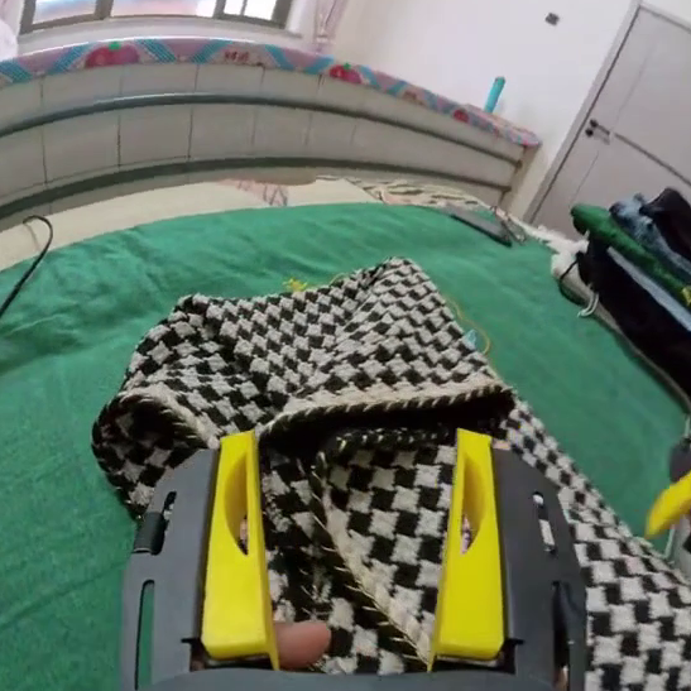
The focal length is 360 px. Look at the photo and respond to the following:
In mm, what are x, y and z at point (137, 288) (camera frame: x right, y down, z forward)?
(-238, -76, 379)

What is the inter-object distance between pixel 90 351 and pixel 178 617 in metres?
0.34

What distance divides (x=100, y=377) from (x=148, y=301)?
117 millimetres

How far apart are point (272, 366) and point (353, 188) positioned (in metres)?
0.71

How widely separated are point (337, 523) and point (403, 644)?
8.2 cm

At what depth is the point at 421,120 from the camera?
157.5 cm

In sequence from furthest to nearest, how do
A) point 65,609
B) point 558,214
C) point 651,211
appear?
point 558,214 > point 651,211 > point 65,609

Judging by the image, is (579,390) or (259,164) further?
(259,164)

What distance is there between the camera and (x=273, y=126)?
1215 mm

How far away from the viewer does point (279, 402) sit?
10.85 inches

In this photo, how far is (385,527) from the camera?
199 mm

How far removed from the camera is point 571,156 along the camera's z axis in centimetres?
201.7

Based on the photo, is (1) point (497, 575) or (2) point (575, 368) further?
(2) point (575, 368)

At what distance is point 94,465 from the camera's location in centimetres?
21.9

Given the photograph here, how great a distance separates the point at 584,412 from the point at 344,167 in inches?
57.15

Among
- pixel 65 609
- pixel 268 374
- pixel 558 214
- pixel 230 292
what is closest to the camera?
pixel 65 609

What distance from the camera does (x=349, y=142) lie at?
144.9 cm

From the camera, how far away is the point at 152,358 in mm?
269

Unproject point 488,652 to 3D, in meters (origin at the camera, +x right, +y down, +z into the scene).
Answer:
(0.028, 0.058, 0.048)

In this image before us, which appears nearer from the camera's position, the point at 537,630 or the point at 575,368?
the point at 537,630

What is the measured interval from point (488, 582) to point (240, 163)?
4.737ft

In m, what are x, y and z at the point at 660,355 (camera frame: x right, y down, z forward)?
(0.669, -0.024, 0.590)

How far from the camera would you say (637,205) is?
614mm
